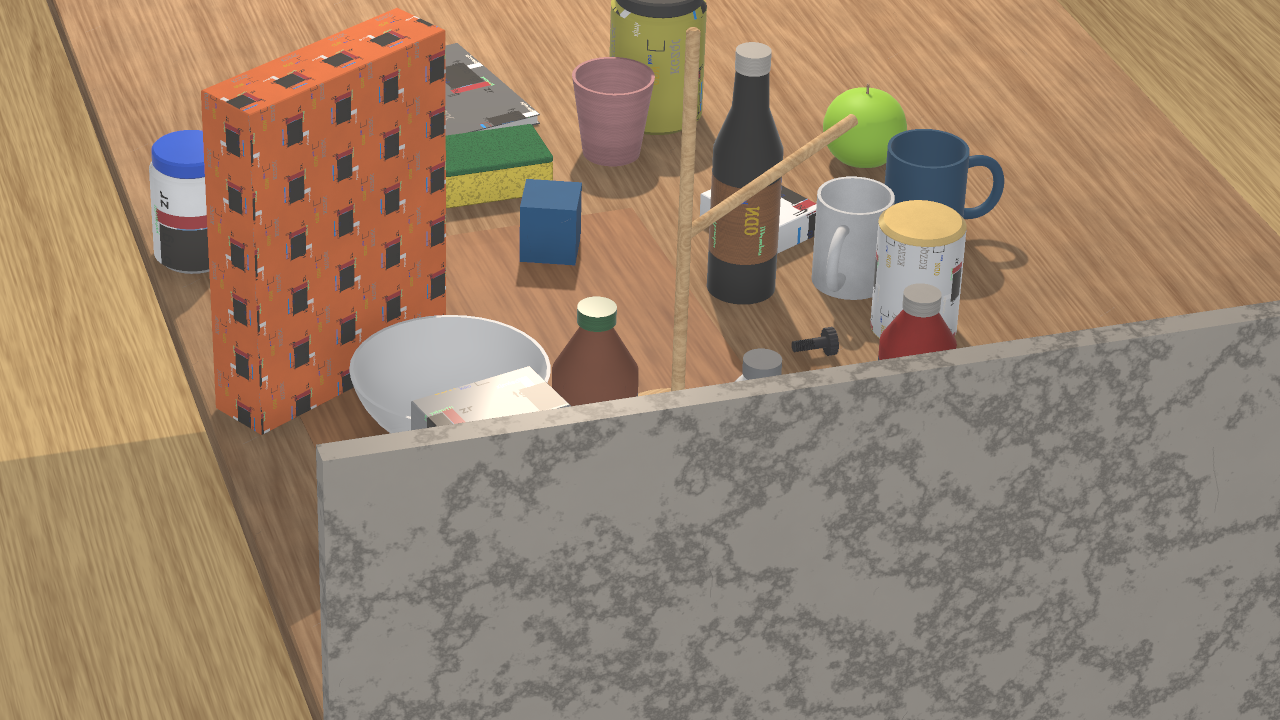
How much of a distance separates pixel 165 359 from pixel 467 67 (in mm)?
1385

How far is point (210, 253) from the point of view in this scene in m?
2.584

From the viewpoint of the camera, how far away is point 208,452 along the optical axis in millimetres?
4249

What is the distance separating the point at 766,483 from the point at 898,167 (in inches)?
26.84

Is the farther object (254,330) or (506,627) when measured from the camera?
(254,330)

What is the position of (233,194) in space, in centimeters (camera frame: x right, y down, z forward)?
(-31.5, -12.8, 253.1)

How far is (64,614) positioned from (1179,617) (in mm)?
1866

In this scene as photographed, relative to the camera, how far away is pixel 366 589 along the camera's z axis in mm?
2194

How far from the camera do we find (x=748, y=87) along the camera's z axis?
8.965 ft

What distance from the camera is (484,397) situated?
7.819 feet

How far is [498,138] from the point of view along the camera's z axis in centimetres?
298.7

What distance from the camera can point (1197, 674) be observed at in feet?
8.139

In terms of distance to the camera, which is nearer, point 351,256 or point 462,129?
point 351,256

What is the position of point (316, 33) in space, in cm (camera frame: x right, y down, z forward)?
(-32.1, -32.4, 324.0)

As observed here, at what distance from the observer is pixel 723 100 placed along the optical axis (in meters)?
3.146

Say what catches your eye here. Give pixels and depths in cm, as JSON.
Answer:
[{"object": "bottle", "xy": [735, 166], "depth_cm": 275.8}, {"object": "box", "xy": [323, 211], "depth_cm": 258.3}]

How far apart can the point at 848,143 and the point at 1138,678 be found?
719 mm

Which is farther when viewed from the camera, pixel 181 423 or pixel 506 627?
pixel 181 423
